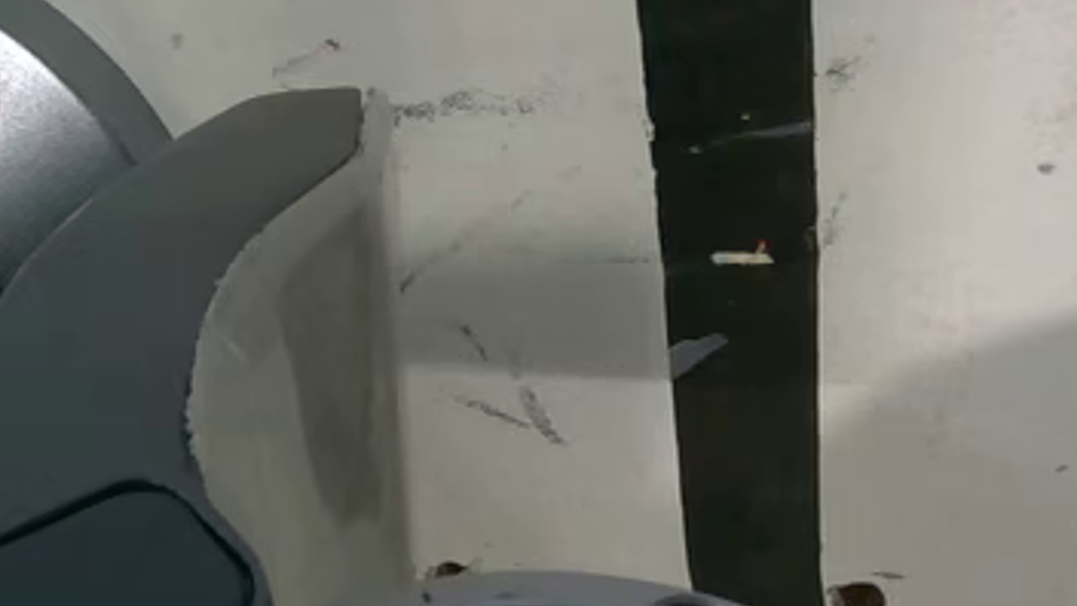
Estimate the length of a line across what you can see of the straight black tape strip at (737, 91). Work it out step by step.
Actual size ≈ 2.0 cm
Edge pixels: (647, 94), (812, 89)
Apparent size = √((812 - 647)² + (94 - 89)²) = 165 px
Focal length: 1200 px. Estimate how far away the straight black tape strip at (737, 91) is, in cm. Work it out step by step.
Distance = focal length · actual size / apparent size = 1200 · 2.0 / 165 = 14.5 cm
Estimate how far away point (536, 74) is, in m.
0.15
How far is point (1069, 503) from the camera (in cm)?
16.7
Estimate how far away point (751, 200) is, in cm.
15.6
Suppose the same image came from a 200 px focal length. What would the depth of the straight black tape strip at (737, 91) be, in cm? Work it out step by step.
Distance = focal length · actual size / apparent size = 200 · 2.0 / 165 = 2.4 cm
